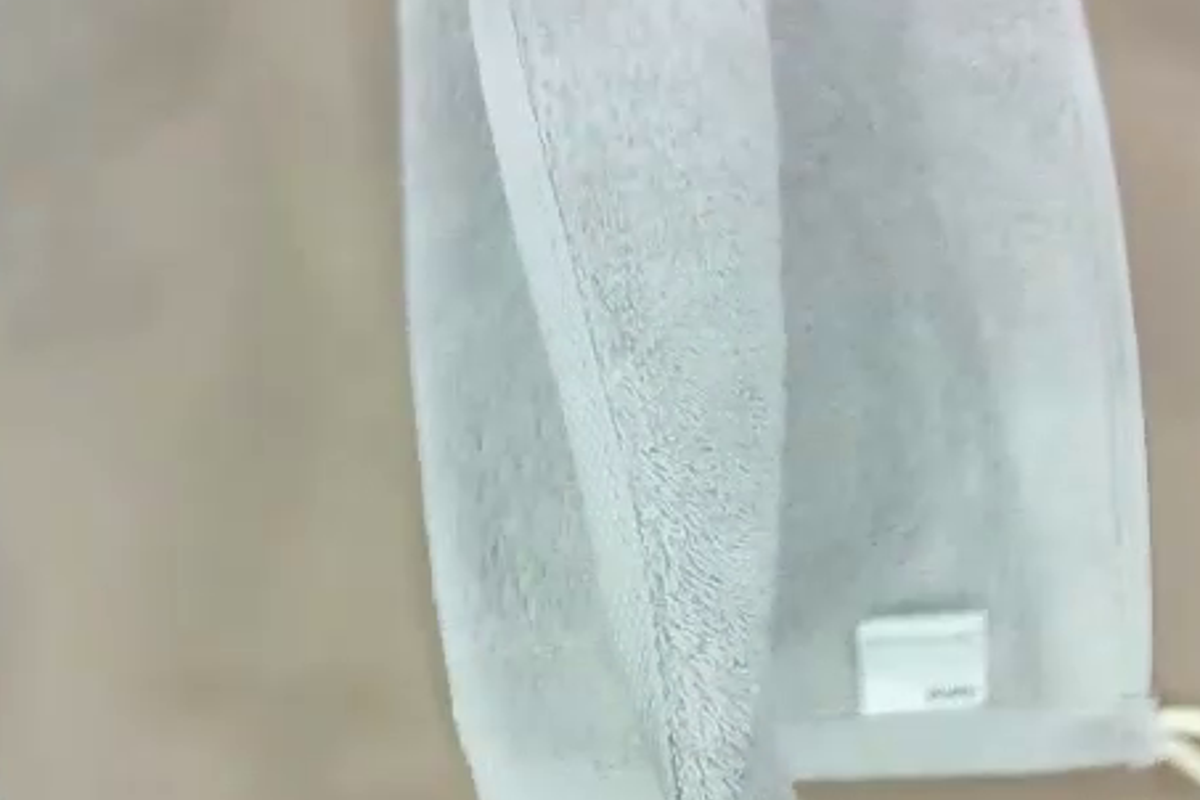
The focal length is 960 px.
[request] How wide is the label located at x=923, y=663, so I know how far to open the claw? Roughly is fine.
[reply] 3 cm
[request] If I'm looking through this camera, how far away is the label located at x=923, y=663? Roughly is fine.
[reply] 23 cm
